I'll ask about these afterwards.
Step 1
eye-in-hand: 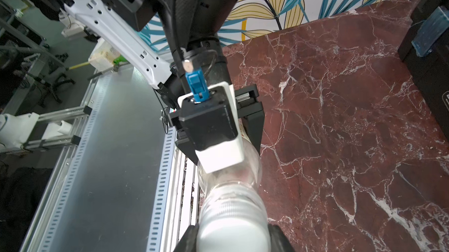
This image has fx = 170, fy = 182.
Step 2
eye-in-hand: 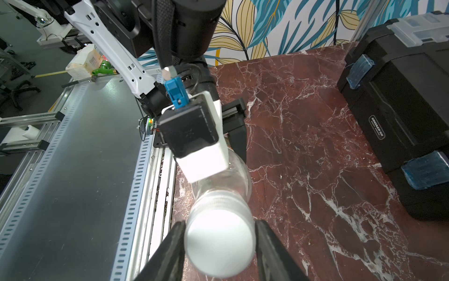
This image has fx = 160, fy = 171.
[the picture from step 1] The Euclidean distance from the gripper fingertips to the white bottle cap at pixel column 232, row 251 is 15 mm.
